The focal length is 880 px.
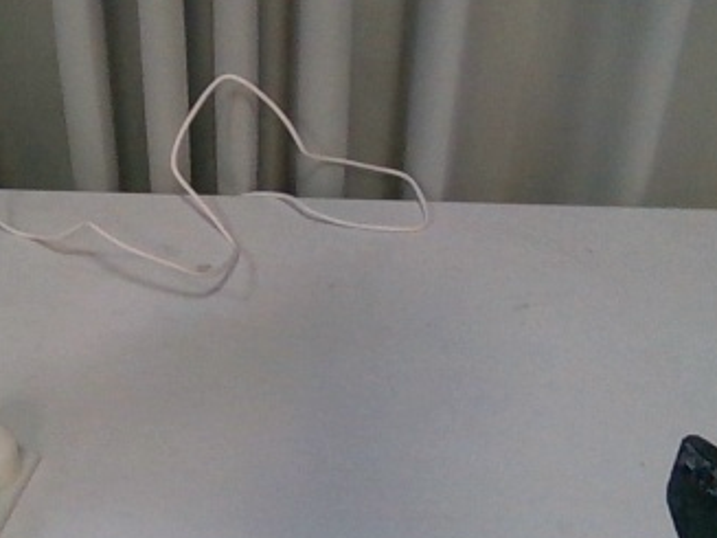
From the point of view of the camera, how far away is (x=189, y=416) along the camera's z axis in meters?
0.398

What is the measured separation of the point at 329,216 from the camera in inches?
22.44

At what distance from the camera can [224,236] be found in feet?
1.766

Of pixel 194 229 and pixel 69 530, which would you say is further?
pixel 194 229

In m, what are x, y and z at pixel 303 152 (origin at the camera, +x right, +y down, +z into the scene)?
(-0.037, -0.078, 0.585)

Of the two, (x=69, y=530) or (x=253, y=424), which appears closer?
(x=69, y=530)

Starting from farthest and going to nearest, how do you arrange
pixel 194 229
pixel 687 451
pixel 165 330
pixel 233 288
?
pixel 194 229 > pixel 233 288 > pixel 165 330 > pixel 687 451

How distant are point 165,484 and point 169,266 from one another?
17.2cm

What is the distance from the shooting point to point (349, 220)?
1.858 feet

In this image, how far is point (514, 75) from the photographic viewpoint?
61.9 cm

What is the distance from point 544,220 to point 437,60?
124 mm

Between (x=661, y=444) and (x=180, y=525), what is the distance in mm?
215

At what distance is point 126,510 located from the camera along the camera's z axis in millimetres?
347

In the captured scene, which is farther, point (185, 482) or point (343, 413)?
point (343, 413)

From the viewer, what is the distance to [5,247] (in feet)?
1.676

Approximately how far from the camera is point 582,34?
0.613 metres

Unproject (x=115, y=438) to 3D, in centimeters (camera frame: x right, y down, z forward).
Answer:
(-10.9, 7.6, 38.2)

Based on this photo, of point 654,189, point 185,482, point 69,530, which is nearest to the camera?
point 69,530

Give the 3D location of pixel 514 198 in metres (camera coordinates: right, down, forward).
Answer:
(0.113, -0.052, 0.675)

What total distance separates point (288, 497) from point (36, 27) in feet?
1.288

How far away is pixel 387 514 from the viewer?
35.9 cm

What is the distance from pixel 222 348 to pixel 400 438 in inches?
4.09

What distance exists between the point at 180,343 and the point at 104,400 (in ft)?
0.185
